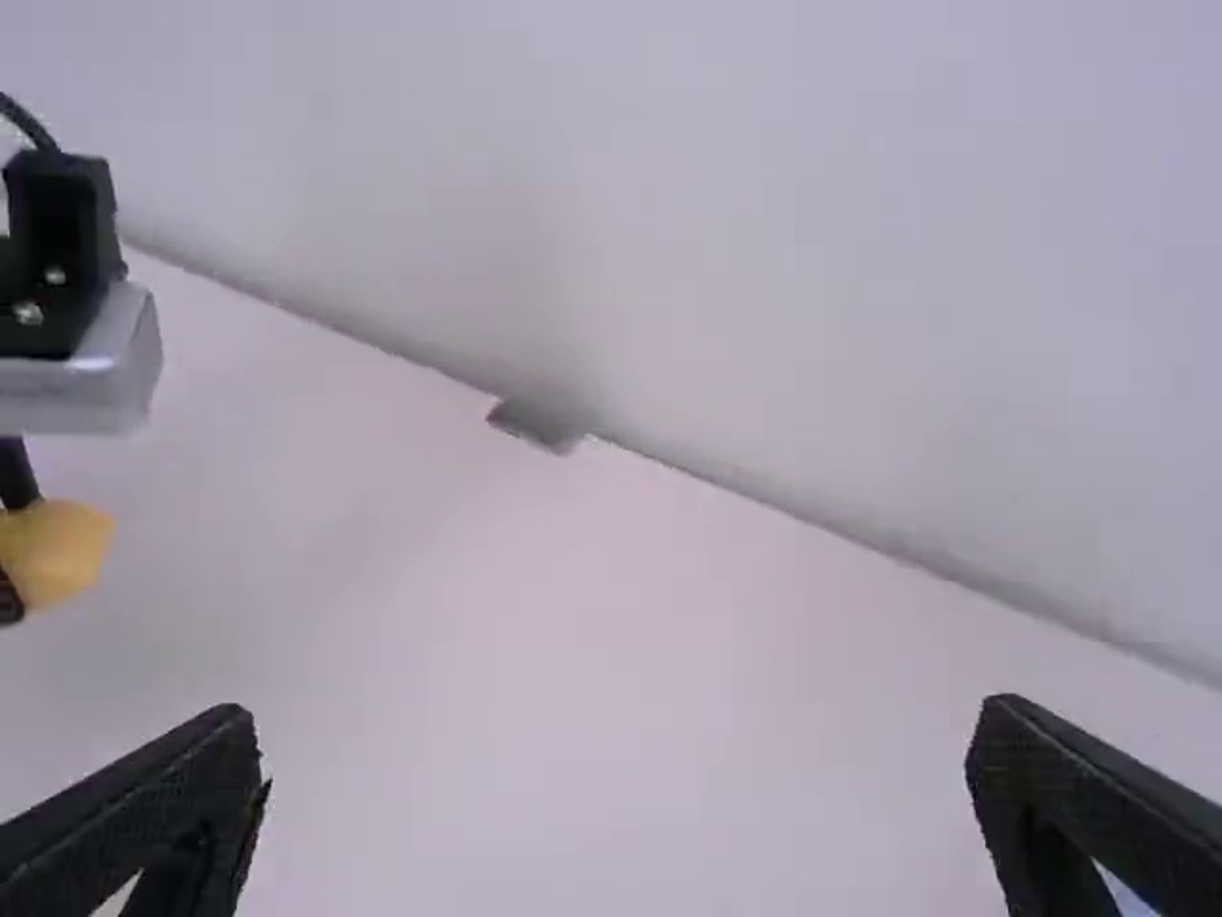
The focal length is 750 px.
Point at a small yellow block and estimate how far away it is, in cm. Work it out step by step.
Location: (52, 543)
Opposite edges: (56, 501), (56, 600)
Size in the image = 600 - 501 = 99 px
True size ≈ 3.5 cm
Distance = focal length × true size / size in the image = 750 × 3.5 / 99 = 26.5 cm
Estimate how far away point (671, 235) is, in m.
0.45
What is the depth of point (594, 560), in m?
0.46
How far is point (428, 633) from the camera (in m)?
0.40
